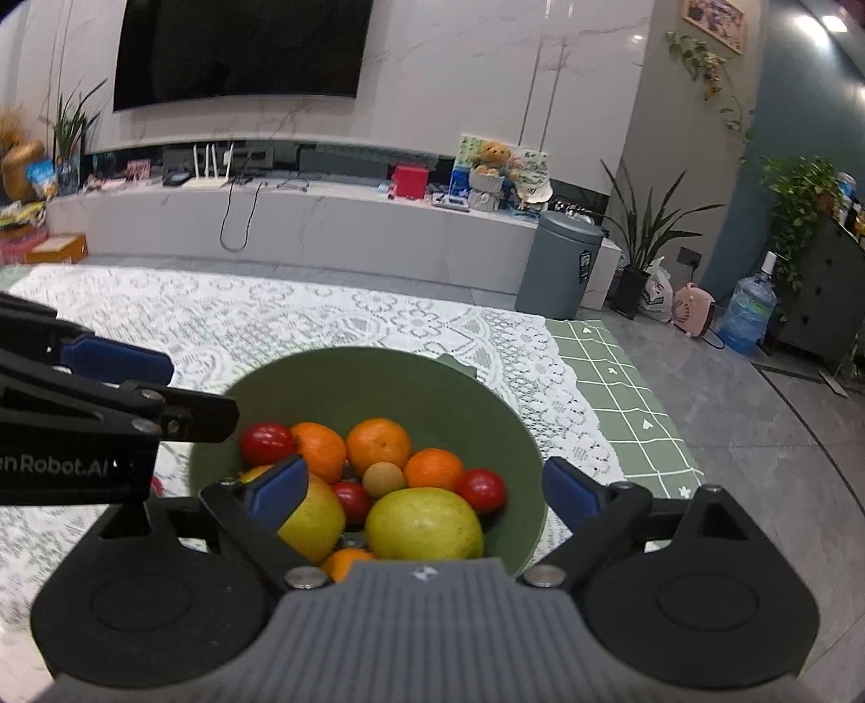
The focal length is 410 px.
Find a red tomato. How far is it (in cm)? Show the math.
Position in the image: (481, 489)
Opposite edges: (464, 471), (500, 507)
Size in pixels = √((500 - 464)² + (507 - 471)²) = 51 px
Actual size ≈ 3.2 cm
Depth = focal length · actual size / size in pixels = 410 · 3.2 / 51 = 25.7 cm
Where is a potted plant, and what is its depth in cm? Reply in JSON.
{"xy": [647, 233], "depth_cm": 155.8}
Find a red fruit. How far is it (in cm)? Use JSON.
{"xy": [356, 504], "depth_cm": 24.0}
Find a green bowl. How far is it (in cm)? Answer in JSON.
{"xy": [340, 386], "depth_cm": 28.2}
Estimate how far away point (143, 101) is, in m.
1.188
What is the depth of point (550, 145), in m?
1.530
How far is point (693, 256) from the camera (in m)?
1.834
